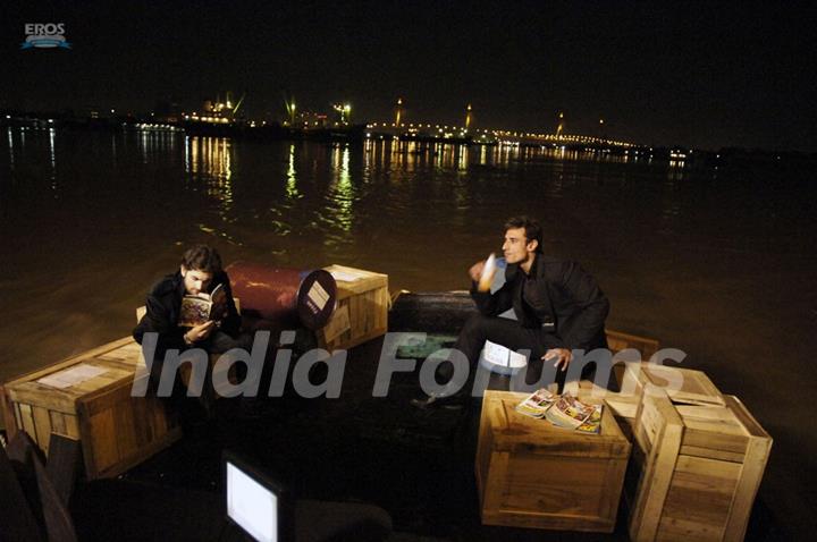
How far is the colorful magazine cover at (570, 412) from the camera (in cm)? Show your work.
Edge pixels: (544, 415), (596, 426)
True size ≈ 33.6 cm
Size in the image = √((596 − 544)² + (426 − 415)²) = 53 px
Focal length ≈ 550 px
Distance from the camera = focal length × true size ÷ size in the image = 550 × 33.6 ÷ 53 = 348.7 cm
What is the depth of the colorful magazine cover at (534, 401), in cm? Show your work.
Edge pixels: (545, 388), (526, 416)
True size ≈ 22.0 cm
Size in the image = √((545 − 526)² + (416 − 388)²) = 34 px
Distance from the camera = focal length × true size ÷ size in the image = 550 × 22.0 ÷ 34 = 355.9 cm
